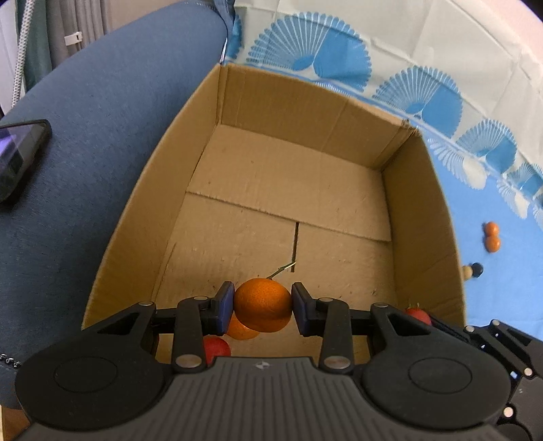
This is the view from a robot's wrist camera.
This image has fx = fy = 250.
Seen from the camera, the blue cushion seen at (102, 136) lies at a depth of 17.0cm.
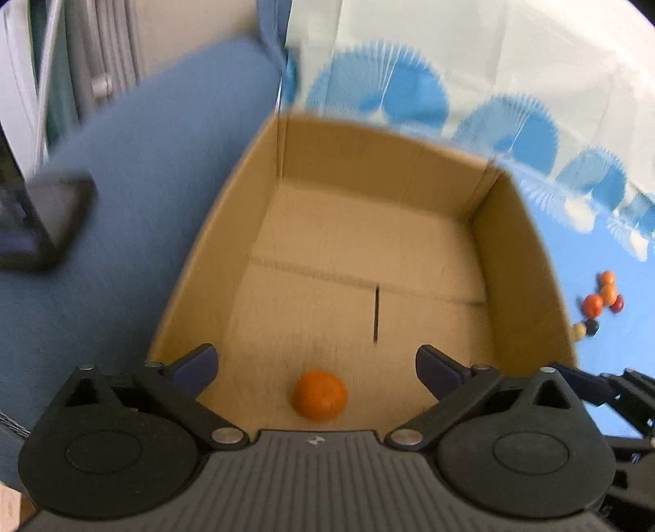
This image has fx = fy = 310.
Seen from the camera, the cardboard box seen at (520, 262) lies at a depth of 25.8cm.
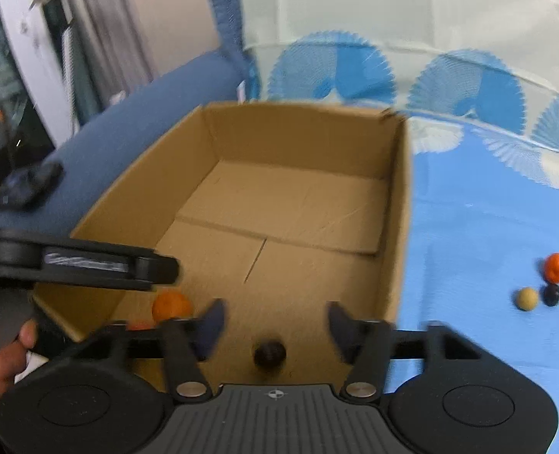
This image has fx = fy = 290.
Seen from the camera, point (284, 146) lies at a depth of 38.6cm.
